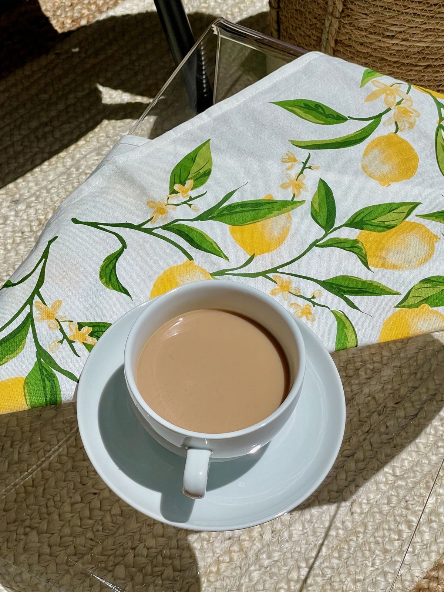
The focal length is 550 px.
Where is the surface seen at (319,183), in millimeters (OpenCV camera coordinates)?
(85, -99, 481)

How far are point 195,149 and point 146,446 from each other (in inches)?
10.3

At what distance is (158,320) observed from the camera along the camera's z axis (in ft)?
1.22

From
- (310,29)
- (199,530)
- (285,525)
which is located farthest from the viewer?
(310,29)

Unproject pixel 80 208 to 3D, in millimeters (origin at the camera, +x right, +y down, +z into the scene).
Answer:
(-122, -75, 469)

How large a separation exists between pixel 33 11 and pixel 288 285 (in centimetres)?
106

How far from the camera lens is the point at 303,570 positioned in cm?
44

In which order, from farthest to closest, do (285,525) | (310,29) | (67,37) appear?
(67,37), (310,29), (285,525)

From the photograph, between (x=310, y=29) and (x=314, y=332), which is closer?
(x=314, y=332)

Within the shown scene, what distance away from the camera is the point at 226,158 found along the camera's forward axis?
49cm

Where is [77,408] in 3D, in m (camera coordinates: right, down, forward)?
(-0.10, 0.08, 0.38)

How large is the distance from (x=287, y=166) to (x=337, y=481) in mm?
277

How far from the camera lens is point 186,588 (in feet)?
1.45

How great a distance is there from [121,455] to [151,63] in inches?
37.1

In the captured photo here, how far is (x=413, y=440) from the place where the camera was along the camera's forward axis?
0.48m

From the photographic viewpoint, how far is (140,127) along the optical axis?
0.55 m

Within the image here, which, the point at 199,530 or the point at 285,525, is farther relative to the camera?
the point at 285,525

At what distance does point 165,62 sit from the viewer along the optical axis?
1117mm

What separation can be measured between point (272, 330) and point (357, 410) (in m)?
0.15

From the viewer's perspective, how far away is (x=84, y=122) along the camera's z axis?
106 cm

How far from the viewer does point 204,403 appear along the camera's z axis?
358 millimetres

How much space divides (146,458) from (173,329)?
0.31ft

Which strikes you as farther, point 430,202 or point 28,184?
point 28,184
